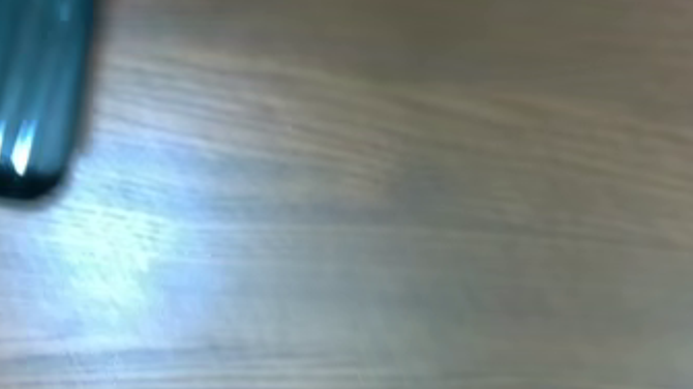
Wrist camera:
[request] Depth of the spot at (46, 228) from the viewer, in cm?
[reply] ~34.9 centimetres
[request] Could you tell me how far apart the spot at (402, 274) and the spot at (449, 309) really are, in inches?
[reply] ~1.5 inches
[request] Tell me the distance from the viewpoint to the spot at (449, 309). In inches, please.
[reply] ~16.5 inches
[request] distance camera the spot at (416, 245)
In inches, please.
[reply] ~16.0 inches
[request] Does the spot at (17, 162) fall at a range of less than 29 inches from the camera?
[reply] Yes
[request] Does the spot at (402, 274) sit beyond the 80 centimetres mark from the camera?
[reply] No
